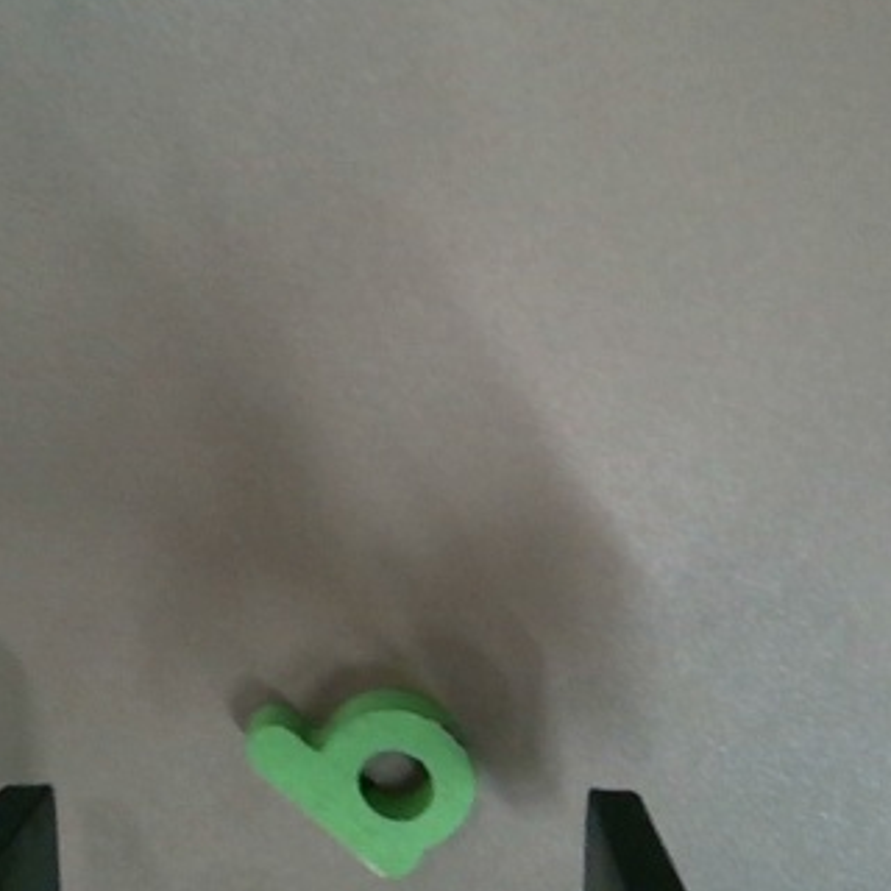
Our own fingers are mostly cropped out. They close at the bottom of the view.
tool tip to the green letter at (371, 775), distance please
approx 1.6 cm
